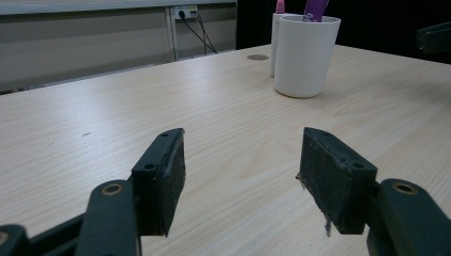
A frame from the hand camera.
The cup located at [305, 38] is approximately 6.7 centimeters in width.
